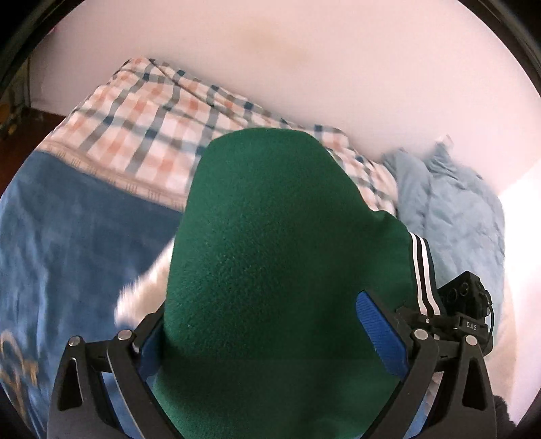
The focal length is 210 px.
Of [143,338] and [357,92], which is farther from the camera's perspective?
[357,92]

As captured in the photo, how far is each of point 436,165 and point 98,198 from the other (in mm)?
1236

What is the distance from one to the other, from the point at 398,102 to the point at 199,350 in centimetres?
93.6

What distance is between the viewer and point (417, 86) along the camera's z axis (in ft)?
1.69

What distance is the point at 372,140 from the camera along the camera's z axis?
77.3 cm

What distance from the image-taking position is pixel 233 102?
21.21 inches

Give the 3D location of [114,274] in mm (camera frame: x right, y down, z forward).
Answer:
(-238, 68, 240)

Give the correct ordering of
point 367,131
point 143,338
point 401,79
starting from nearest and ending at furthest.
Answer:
1. point 143,338
2. point 401,79
3. point 367,131

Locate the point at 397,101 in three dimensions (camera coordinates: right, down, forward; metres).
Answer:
(0.501, -0.513, 0.594)

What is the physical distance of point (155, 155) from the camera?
1.188 feet

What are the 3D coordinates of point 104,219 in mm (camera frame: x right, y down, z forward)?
(-281, -17, 262)

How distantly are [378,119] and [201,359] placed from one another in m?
0.92

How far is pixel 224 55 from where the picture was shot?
50.3cm

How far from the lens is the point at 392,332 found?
0.218 feet

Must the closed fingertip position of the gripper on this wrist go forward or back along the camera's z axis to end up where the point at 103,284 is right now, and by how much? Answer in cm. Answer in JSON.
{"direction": "forward", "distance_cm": 9.3}

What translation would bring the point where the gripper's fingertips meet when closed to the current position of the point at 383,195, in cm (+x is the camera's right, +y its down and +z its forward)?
(37.6, -14.9, 48.6)

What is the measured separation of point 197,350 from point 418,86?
0.97m

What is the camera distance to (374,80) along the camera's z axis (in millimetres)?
544

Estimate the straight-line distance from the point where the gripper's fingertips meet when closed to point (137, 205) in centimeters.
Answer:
31.1

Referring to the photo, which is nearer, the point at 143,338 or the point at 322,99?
the point at 143,338

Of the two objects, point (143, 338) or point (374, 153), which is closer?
point (143, 338)

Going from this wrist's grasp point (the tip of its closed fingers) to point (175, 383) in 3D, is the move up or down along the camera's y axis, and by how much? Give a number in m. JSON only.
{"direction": "down", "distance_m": 0.034}

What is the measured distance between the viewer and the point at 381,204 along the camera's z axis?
0.59 m

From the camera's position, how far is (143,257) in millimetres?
282

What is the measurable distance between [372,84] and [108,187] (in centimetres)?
86.4

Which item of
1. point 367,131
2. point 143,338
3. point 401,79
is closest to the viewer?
point 143,338

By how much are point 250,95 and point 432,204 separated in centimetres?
83.1
